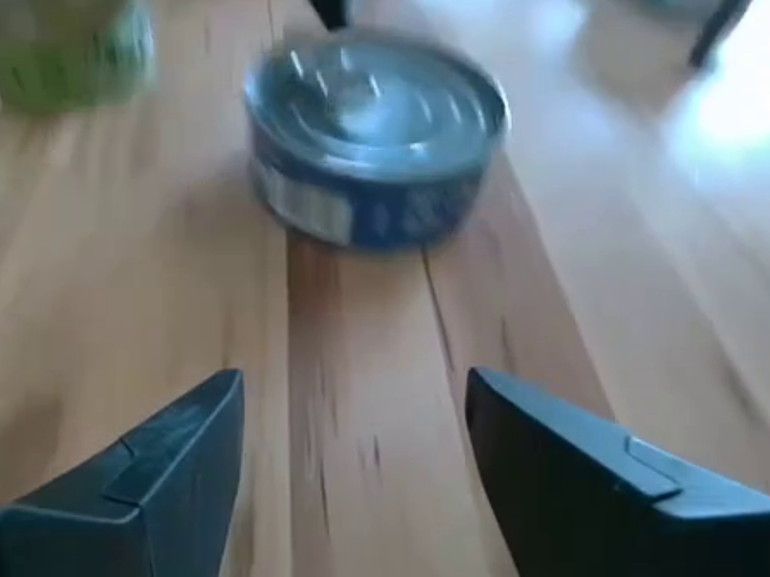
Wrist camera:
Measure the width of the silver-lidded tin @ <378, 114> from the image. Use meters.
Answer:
0.077
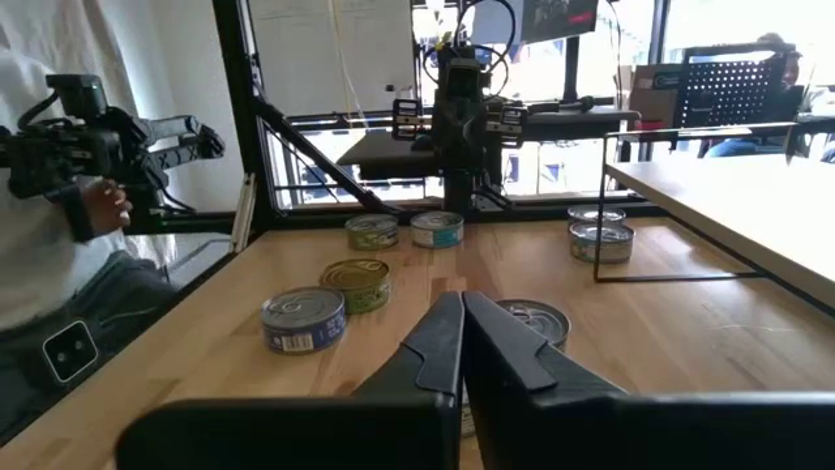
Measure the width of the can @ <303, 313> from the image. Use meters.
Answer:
0.080
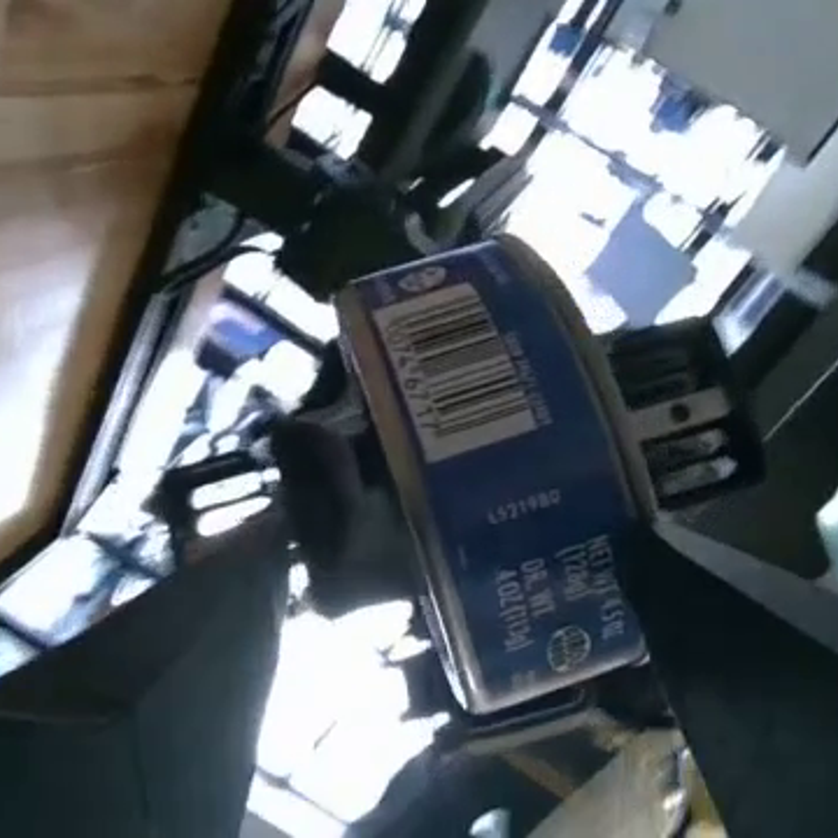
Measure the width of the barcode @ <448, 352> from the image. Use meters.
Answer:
0.016
